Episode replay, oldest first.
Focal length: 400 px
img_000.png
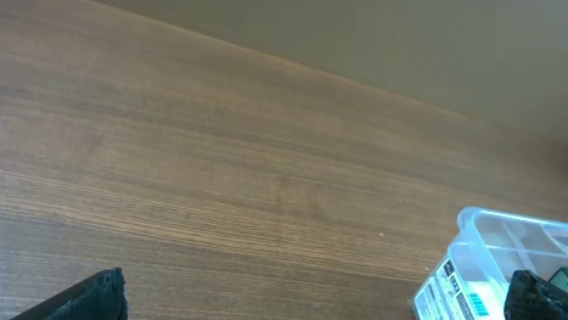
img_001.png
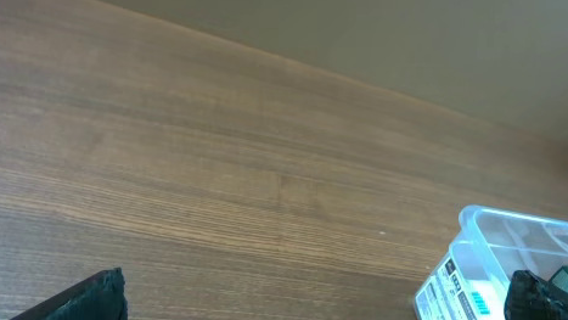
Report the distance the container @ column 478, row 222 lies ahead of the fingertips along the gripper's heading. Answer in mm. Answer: 158 mm
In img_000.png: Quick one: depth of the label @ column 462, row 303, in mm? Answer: 263 mm
